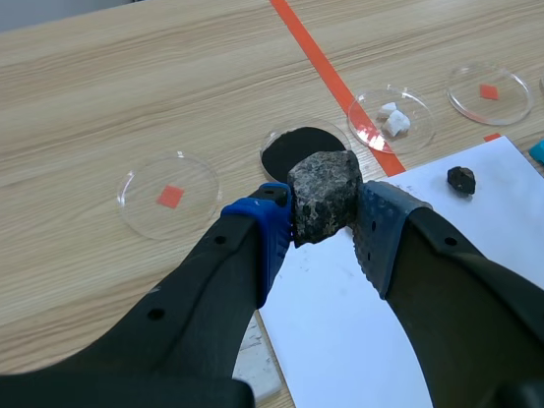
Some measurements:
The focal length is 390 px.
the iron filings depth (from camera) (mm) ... 365
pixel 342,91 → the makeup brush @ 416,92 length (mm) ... makeup brush not visible
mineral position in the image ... 324,193
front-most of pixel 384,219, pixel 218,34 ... pixel 384,219
